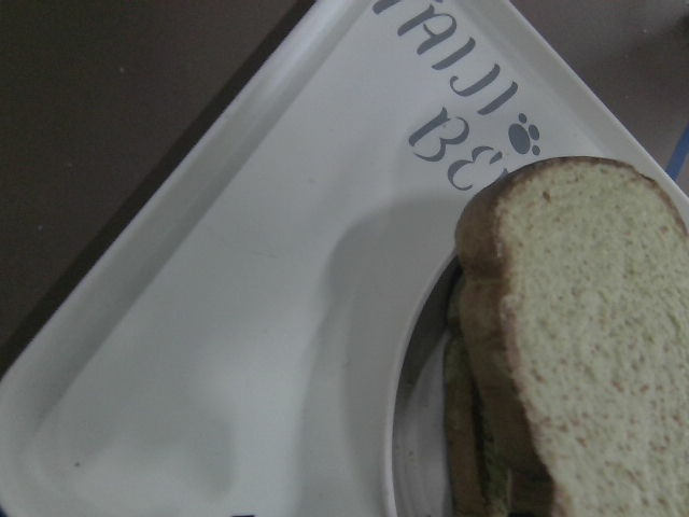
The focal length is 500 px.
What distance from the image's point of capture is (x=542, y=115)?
10.92 inches

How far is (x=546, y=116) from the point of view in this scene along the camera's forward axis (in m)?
0.279

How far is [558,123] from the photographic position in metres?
0.282

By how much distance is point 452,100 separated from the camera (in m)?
0.254

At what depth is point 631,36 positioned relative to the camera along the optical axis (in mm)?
341

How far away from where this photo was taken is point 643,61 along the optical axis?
340 millimetres

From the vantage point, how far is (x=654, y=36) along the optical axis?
13.81 inches

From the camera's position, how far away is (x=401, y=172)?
23.5cm

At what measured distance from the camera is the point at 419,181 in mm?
238
